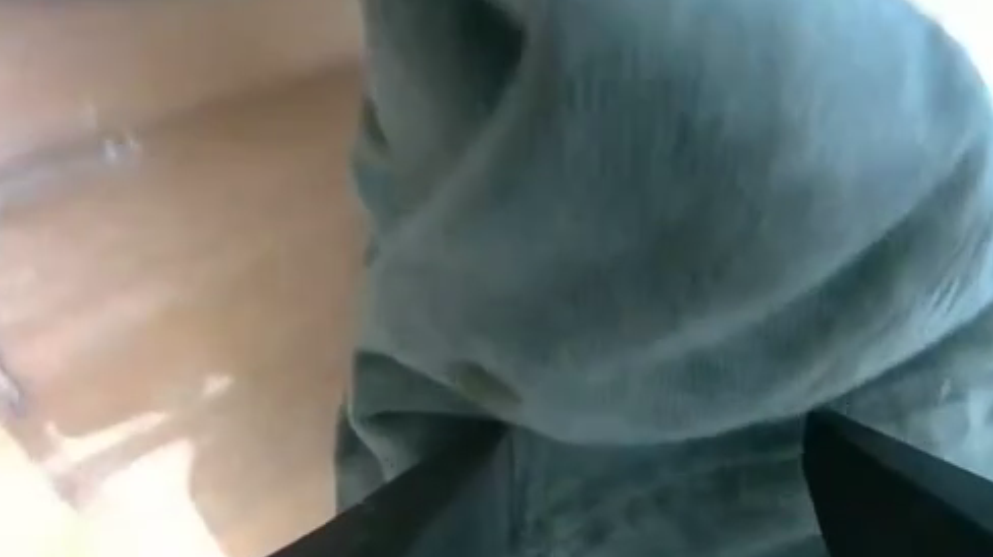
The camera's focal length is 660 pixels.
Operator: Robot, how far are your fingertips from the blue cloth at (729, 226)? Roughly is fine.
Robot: Approx. 4 centimeters.
